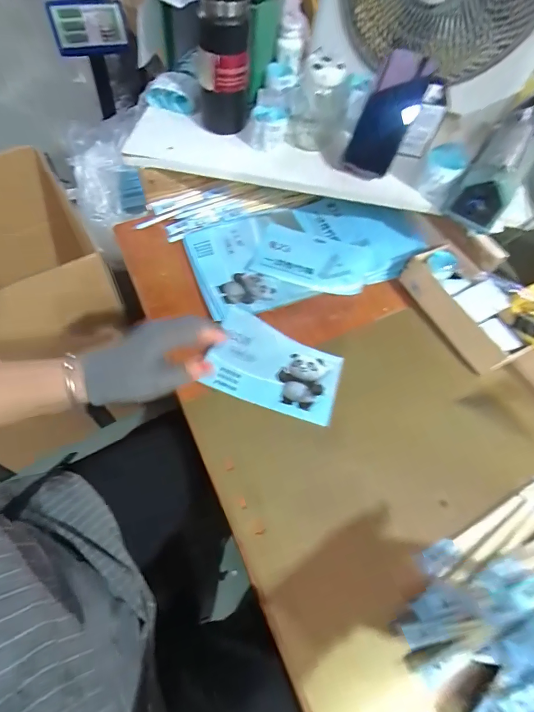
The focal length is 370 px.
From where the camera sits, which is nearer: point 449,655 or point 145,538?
point 449,655

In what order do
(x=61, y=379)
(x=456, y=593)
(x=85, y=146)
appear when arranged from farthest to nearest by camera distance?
(x=85, y=146), (x=456, y=593), (x=61, y=379)

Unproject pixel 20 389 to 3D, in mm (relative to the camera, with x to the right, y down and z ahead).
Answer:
(-235, 31, 344)

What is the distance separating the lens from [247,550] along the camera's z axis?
1.507ft

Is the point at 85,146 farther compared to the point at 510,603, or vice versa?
the point at 85,146

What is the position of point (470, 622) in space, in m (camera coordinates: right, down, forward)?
(0.220, 0.286, 0.443)

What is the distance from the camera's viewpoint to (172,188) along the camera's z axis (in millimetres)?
659

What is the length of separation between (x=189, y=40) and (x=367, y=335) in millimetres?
573

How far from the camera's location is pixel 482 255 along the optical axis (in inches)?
23.95

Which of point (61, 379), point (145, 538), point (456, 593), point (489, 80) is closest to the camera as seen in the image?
point (61, 379)

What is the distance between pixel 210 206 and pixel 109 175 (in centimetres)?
48.0

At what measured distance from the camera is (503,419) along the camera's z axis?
22.68 inches

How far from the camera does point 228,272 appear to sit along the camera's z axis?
62.5 centimetres

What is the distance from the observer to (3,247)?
0.733 metres

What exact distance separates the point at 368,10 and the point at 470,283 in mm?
517

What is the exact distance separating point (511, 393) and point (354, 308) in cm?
27.0

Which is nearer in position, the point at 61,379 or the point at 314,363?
the point at 61,379

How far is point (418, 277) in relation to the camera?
2.037ft

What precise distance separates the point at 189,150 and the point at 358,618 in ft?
2.367

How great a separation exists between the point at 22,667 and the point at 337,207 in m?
0.726

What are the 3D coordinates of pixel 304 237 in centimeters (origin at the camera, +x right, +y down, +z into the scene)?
(6.7, -21.8, 66.0)

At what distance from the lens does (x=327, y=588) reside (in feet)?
1.455

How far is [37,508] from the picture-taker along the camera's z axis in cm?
45.9
